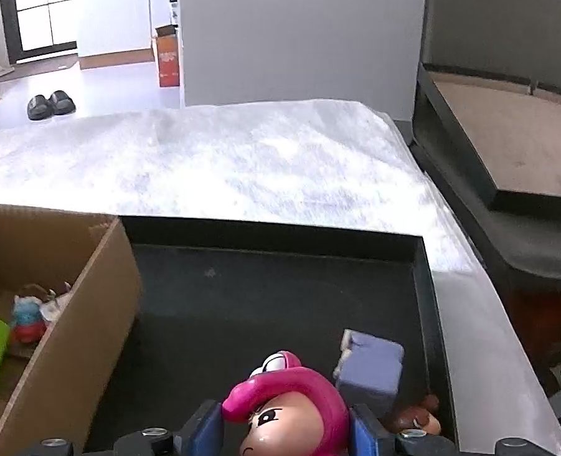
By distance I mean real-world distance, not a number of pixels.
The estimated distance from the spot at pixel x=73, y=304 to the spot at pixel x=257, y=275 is 18.0 centimeters.
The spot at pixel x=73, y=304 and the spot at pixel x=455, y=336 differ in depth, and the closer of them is the spot at pixel x=73, y=304.
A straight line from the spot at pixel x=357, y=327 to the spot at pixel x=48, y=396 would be 23.1 centimeters long.
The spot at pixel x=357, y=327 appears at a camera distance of 35.3 centimeters.
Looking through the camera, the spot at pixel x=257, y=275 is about 39.5 centimeters away.
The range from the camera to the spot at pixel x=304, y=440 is 11.0 centimeters.
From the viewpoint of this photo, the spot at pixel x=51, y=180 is 56.8 centimeters away.
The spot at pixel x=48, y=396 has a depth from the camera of 21.2 centimeters.
